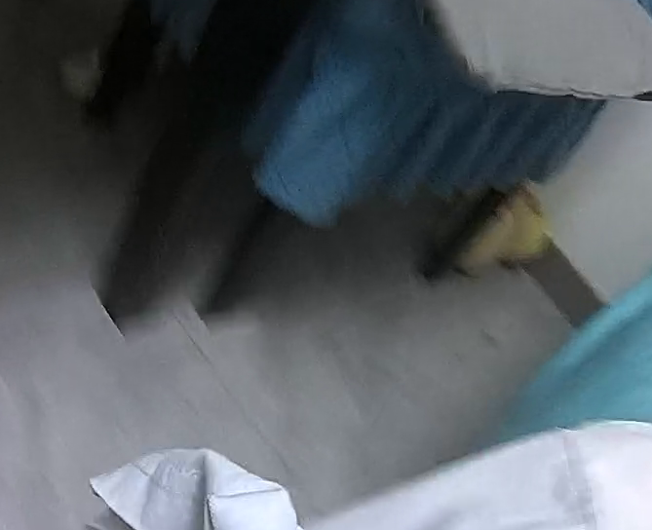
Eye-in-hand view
What depth would a depth sensor at the camera report for the blue-covered chair at 478,131? No need to be exact. Write numbers in words.
Answer: Six hundred forty-seven millimetres.
